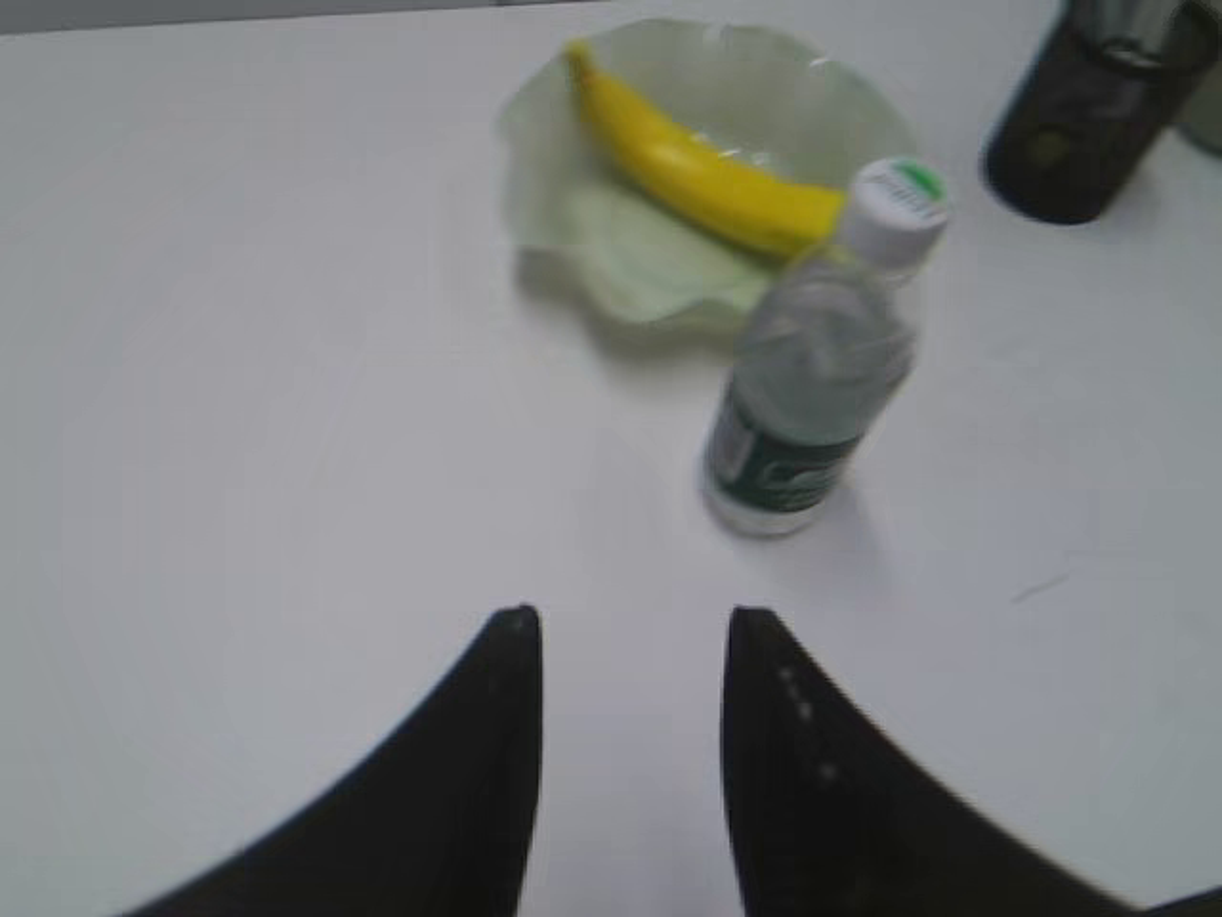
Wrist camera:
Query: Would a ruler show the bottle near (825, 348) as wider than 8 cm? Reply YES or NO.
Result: NO
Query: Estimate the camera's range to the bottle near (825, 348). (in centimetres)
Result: 31
